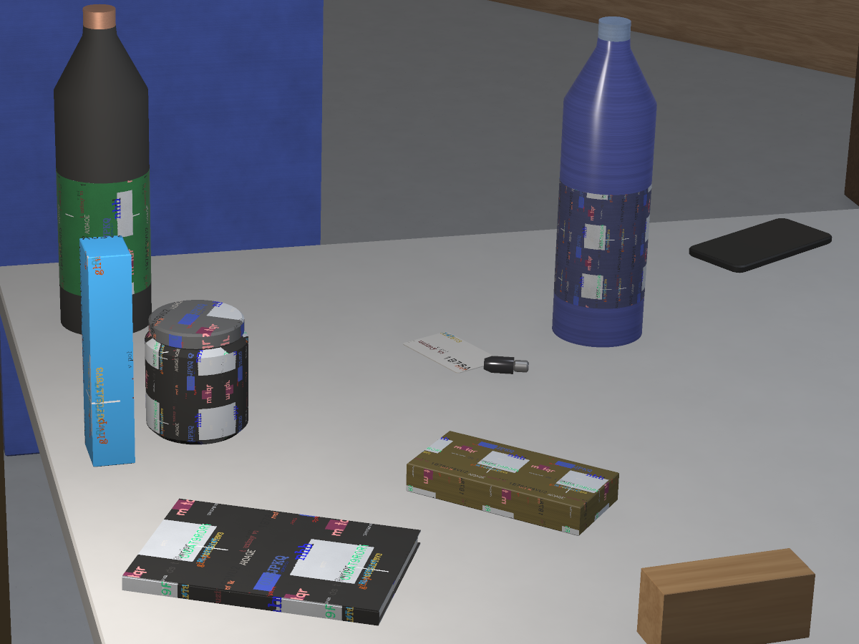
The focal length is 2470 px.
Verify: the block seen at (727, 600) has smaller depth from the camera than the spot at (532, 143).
Yes.

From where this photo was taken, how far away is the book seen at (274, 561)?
The distance between the camera and the book seen at (274, 561) comes out to 1.93 metres.

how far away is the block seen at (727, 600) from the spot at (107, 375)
Taking depth into account, the spot at (107, 375) and the block seen at (727, 600) are 0.57 metres apart.

